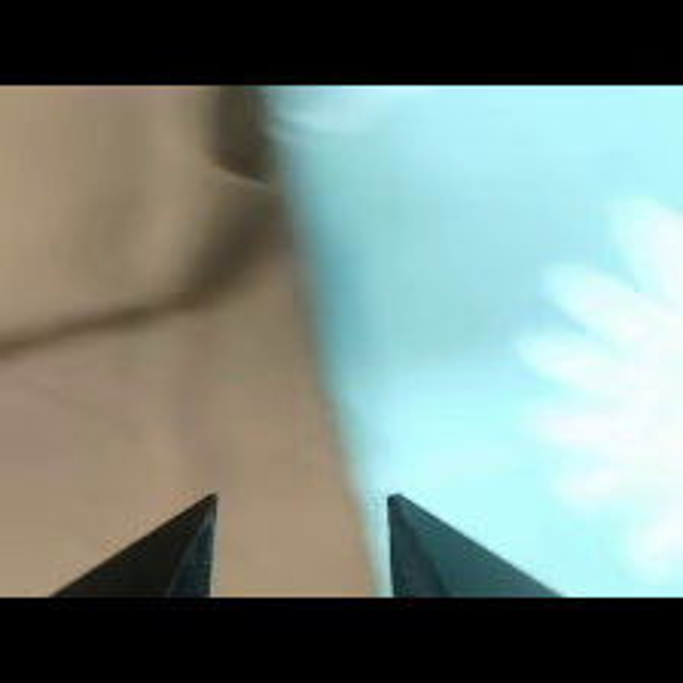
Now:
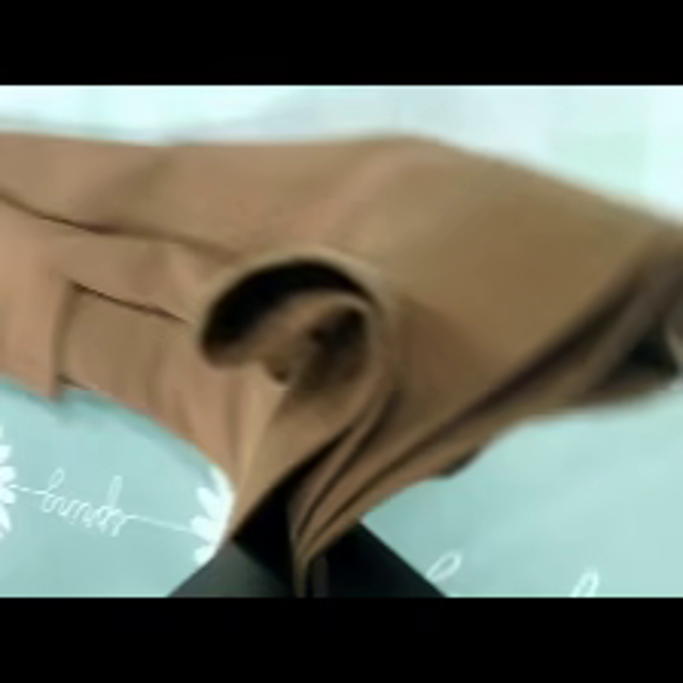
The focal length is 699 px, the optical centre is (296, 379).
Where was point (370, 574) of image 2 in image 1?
on the gripper
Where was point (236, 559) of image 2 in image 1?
on the gripper
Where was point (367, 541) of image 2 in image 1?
on the gripper
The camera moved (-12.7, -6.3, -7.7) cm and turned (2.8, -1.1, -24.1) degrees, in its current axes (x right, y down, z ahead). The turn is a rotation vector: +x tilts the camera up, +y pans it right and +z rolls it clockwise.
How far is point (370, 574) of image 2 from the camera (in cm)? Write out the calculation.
In image 1: it moves with the camera, so can't triangulate
Estimated depth: about 14.0 cm
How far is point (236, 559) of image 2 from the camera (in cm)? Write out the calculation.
In image 1: it moves with the camera, so can't triangulate
Estimated depth: about 14.6 cm
